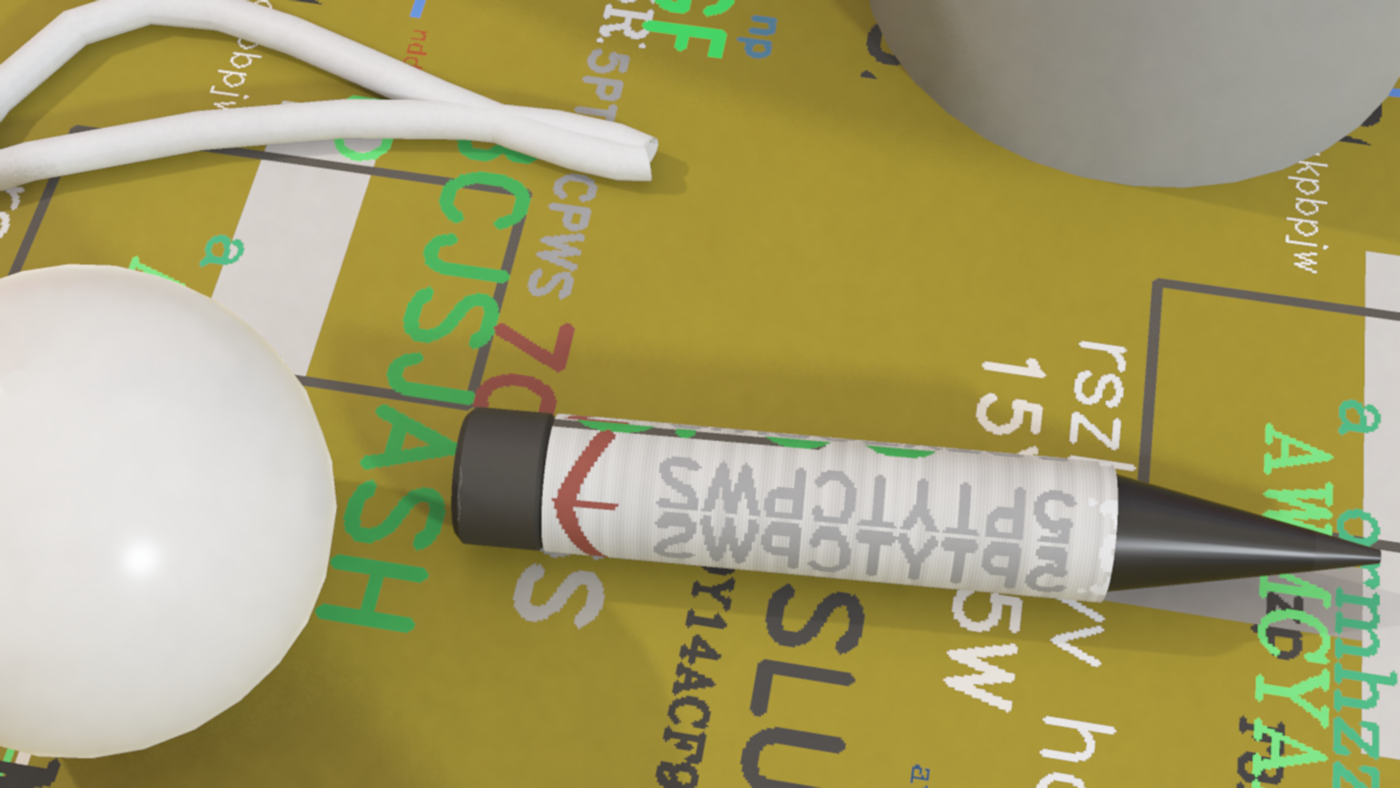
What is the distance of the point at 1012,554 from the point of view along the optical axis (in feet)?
0.809

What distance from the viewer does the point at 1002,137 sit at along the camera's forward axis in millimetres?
295

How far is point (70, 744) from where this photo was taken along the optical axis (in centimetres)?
22.1

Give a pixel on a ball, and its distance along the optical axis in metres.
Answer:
(146, 510), 0.210 metres

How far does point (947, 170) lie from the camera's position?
0.967 feet

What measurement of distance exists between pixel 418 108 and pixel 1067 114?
93mm

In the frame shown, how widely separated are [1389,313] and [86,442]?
0.579 feet

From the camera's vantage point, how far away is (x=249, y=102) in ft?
0.990

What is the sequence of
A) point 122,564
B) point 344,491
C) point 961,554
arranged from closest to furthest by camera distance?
point 122,564, point 961,554, point 344,491

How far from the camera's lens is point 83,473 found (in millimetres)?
208

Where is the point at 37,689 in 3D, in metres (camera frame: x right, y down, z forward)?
(-0.070, 0.031, 0.212)

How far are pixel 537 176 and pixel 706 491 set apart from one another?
6.8 cm

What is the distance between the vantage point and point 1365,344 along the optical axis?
0.915 ft

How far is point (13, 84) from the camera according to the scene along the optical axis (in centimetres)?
29.8

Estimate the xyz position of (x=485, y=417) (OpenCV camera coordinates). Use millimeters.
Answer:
(-27, 3, 254)

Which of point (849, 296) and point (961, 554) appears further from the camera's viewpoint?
point (849, 296)

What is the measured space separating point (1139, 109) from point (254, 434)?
5.19 inches

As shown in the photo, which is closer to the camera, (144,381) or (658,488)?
(144,381)
